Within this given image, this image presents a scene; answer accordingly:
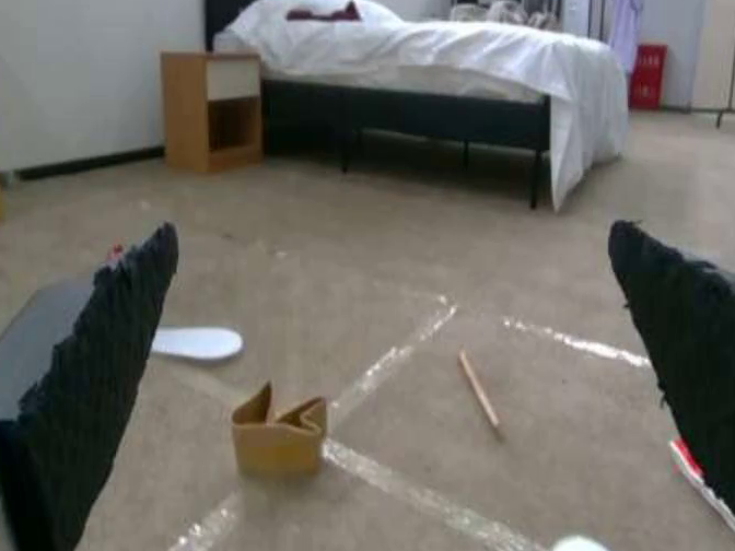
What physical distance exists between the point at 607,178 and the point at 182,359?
233.1 cm

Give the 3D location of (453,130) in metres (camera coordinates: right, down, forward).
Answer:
(0.382, -0.484, 2.363)

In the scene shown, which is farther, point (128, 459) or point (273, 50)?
point (273, 50)

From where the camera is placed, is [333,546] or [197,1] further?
[197,1]

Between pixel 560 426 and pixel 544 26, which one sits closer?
pixel 560 426

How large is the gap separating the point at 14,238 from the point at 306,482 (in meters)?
1.392

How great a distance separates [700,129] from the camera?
14.642 feet

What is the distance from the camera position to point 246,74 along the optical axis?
105.49 inches

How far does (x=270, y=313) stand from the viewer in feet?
4.258

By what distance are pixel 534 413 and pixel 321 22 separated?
2173 mm

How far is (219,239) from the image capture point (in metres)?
1.739

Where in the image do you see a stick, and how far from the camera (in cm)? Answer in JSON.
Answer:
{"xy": [479, 391], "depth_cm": 101.3}

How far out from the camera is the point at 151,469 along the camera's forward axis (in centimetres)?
81.8

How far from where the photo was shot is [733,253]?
1.813 meters

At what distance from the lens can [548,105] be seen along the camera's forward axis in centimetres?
211.8

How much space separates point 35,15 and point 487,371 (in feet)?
7.466

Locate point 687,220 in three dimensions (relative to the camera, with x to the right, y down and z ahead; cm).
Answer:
(126.9, -16.6, 213.7)

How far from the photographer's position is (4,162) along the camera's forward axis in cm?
222.3
